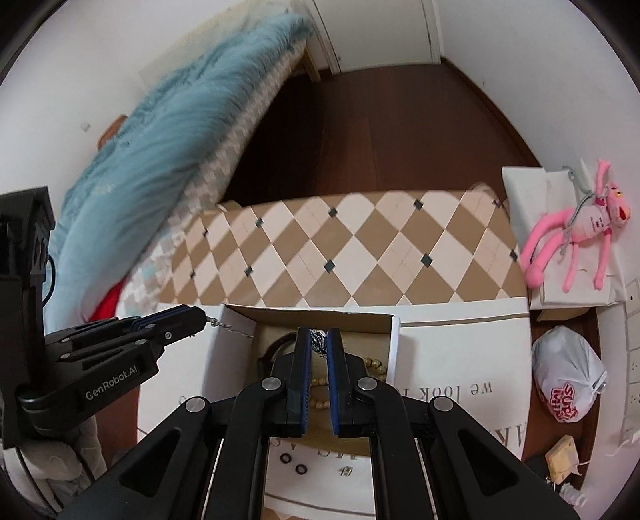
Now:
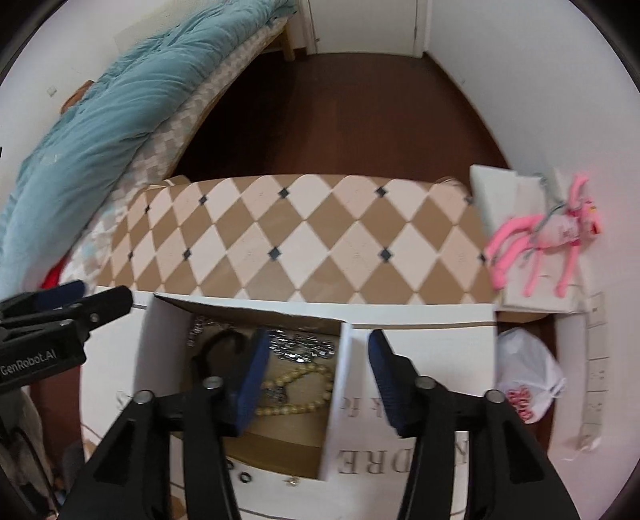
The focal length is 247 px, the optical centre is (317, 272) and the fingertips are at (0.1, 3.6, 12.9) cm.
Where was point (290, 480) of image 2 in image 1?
[345, 469]
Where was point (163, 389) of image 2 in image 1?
[230, 390]
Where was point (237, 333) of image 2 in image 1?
[298, 337]
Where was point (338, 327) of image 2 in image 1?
[389, 324]
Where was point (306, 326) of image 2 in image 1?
[361, 325]
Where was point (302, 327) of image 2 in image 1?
[358, 327]
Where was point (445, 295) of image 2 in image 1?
[482, 292]
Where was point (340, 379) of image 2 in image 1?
[391, 371]
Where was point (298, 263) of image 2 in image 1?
[350, 273]
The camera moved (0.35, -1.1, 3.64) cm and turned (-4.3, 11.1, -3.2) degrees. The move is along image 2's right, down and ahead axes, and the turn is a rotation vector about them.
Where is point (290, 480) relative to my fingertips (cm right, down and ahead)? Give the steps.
Match in image 1: (345, 469)
Lens distortion: too large to triangulate
Depth ≈ 18.1 cm
Right of the camera ≈ -2.7 cm
Down from the camera ≈ 20.8 cm
Offset = (right, down, depth) − fingertips = (-2.7, 20.8, 18.1) − (0.1, 3.6, 12.9) = (-2.8, 17.2, 5.2) cm
Is that point where the fingertips would close? no
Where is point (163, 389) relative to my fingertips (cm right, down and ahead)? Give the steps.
Match in image 1: (230, 390)
Lens distortion: too large to triangulate
Depth ≈ 19.8 cm
Right of the camera ≈ -15.9 cm
Down from the camera ≈ 12.1 cm
Offset = (right, down, depth) − fingertips = (-15.9, 12.1, 19.8) − (0.1, 3.6, 12.9) = (-16.0, 8.5, 6.9) cm
Is that point where the fingertips would close? no
